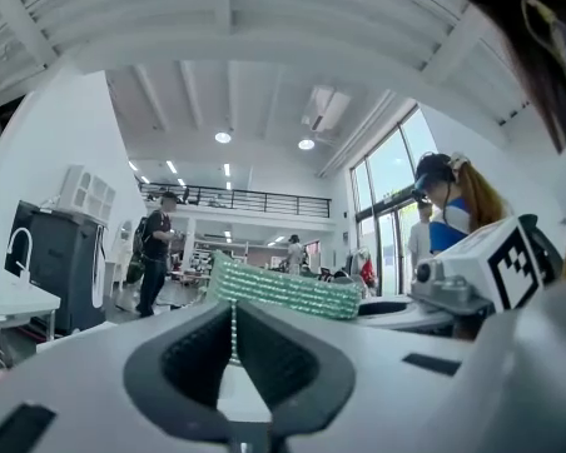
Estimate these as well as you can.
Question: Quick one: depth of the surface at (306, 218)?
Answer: Around 266.4 in.

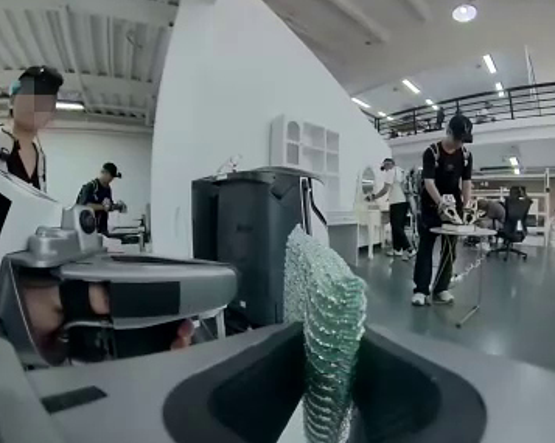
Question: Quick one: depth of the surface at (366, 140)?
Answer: Around 140.1 in.

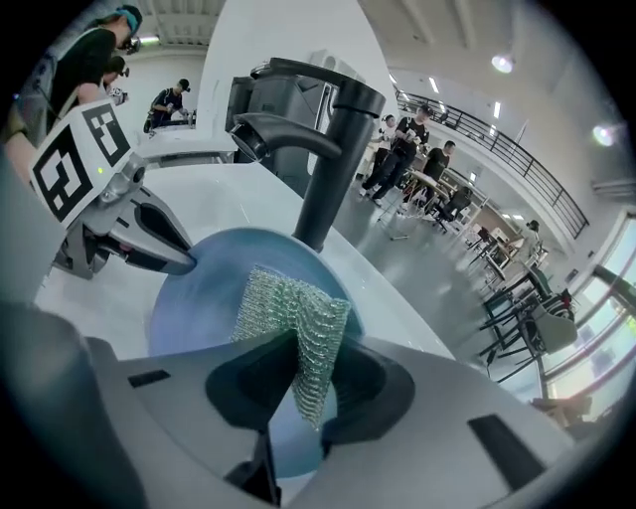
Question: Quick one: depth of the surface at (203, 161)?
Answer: Around 20.7 in.

